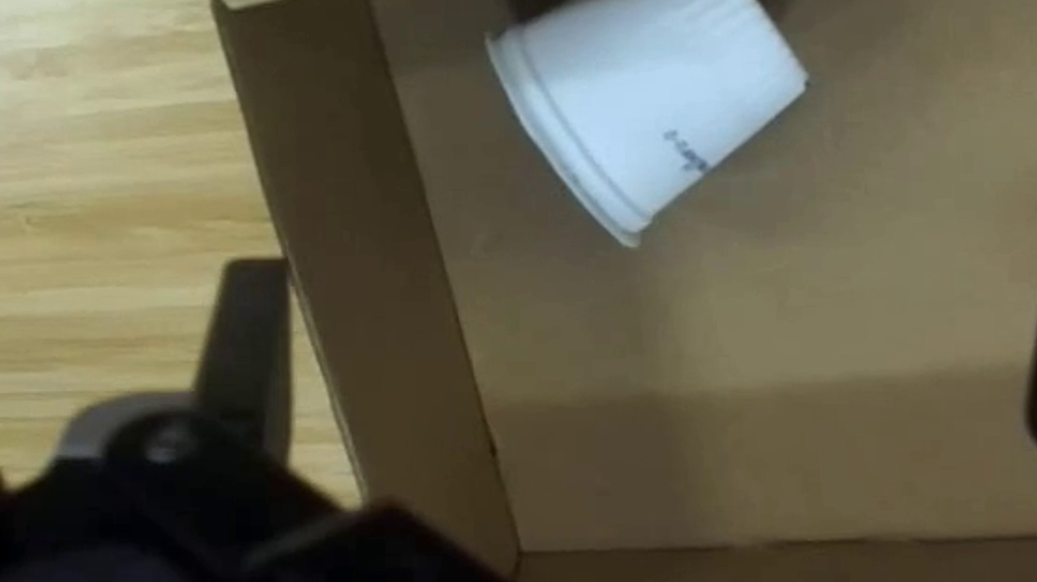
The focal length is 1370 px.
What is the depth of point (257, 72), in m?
0.243
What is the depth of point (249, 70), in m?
0.240
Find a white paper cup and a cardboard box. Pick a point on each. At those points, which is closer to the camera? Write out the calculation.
White paper cup: pixel (652, 92), depth ≈ 24.6 cm
Cardboard box: pixel (377, 266), depth ≈ 28.4 cm
Compare the depths: 24.6 < 28.4
Answer: white paper cup
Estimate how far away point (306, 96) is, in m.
0.261
